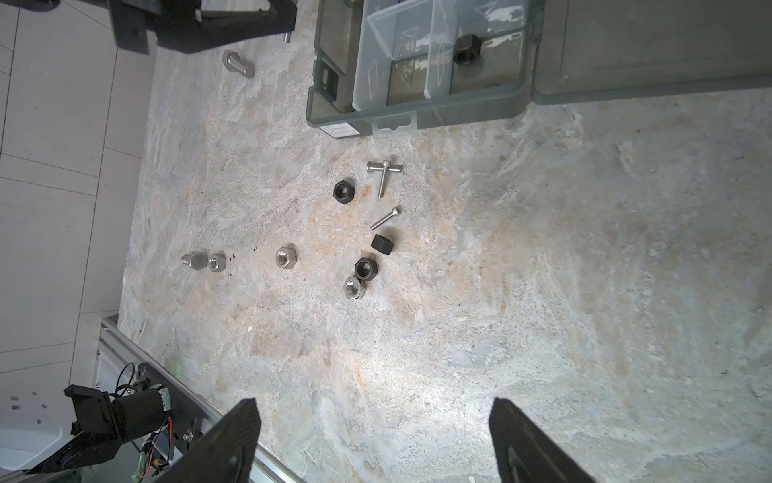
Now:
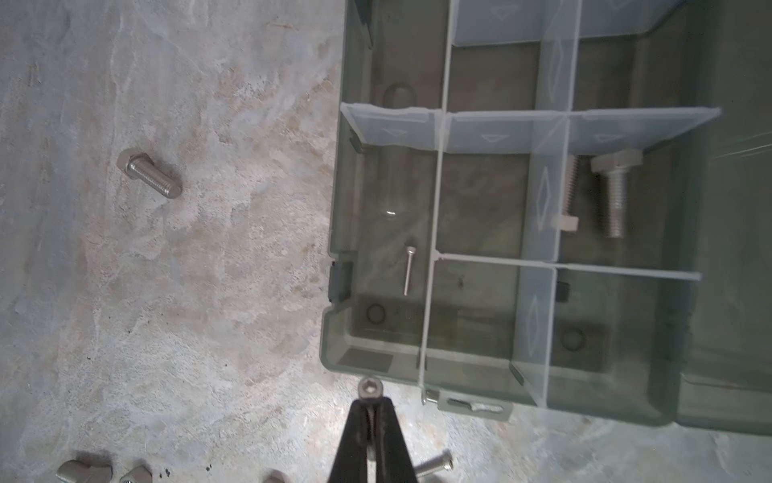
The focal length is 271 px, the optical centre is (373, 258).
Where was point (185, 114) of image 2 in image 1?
hidden
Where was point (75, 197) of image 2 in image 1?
[204, 96]
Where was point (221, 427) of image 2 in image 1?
[263, 220]
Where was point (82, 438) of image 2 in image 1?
[195, 243]
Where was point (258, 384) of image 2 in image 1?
[285, 186]
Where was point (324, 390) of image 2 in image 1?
[322, 180]
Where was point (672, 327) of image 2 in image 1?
[529, 16]
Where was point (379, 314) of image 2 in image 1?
hidden
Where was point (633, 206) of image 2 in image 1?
out of view
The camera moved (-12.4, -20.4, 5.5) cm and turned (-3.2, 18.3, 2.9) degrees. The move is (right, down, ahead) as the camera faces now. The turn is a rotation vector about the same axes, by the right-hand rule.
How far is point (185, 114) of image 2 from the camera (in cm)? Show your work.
In image 1: hidden, so can't triangulate
Depth by eye ≈ 25.3 cm
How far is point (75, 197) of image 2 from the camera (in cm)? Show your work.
In image 1: (204, 96)
Lens distortion: small, but non-square pixels can throw off triangulation
Depth by eye ≈ 28.0 cm
